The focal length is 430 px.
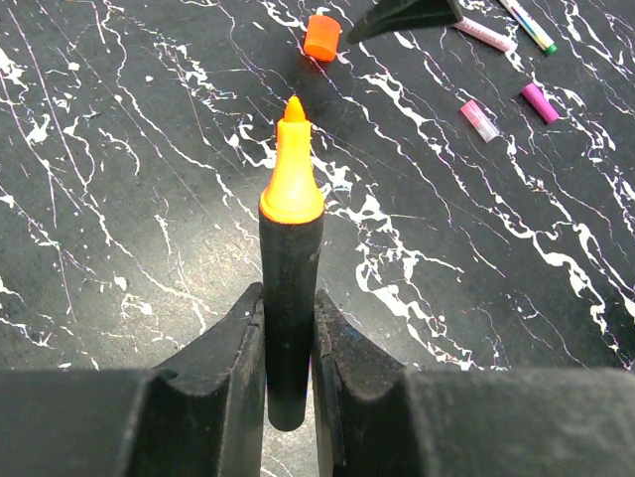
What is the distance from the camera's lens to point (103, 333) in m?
0.24

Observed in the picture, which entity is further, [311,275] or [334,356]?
[311,275]

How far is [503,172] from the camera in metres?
0.38

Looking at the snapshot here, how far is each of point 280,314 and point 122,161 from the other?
0.21 meters

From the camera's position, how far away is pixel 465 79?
0.40 m

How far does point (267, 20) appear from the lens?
34.8cm

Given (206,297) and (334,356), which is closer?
(334,356)

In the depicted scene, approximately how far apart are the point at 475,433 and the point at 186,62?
33.3cm

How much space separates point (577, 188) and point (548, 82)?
11.4 centimetres

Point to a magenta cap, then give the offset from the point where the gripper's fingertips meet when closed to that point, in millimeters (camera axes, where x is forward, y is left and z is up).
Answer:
(539,102), offset (265, -219, 147)

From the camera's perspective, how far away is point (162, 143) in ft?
0.94

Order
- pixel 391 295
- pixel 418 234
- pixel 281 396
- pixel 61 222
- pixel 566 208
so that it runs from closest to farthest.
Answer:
pixel 281 396, pixel 61 222, pixel 391 295, pixel 418 234, pixel 566 208

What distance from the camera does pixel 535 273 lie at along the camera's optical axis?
361 mm

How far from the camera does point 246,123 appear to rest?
313 mm

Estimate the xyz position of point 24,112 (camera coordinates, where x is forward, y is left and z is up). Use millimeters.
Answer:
(262, 187, 80)

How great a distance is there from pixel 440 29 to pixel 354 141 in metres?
0.17

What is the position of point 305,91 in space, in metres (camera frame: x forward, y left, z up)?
(0.339, 0.010, 0.115)

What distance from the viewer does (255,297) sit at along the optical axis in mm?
127
